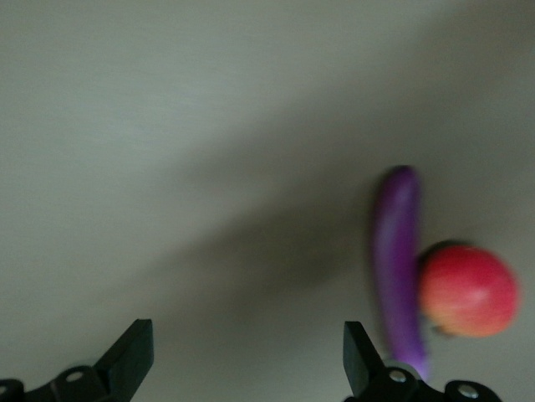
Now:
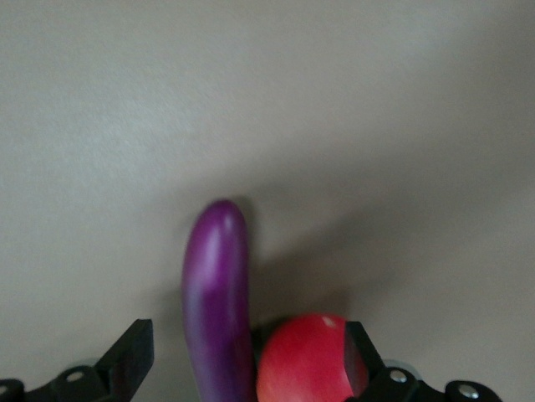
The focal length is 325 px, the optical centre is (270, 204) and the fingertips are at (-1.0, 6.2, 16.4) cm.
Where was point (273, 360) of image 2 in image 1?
[442, 273]
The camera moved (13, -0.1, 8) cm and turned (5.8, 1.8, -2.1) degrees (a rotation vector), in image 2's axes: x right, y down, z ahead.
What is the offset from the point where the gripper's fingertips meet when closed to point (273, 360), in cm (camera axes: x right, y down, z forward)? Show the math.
In image 1: (442, 273)
Lens distortion: small
With the camera's turn undone = (442, 273) rotated by (-5.8, -1.8, 2.1) degrees = (430, 313)
Shift in x = 430 − 273 = 157 px
Pixels from centre = 430 − 270 = 160 px
Depth = (focal length × move right − pixels from centre × move ahead) / shift = (325 × 13 − 160 × 8) / 157 = (4225 − 1280) / 157 = 2945 / 157 = 18.8 cm
Right of the camera = (x − centre x) × depth / focal length = (273 − 270) × 18.8 / 325 = 0.2 cm
Down from the camera = (y − centre y) × depth / focal length = (360 − 204) × 18.8 / 325 = 9.0 cm
From the fingertips = (right, down, depth) − fingertips = (0.2, 9.0, 18.8) − (-1.0, 6.2, 16.4) = (1.2, 2.8, 2.4) cm
Between the fingers? no
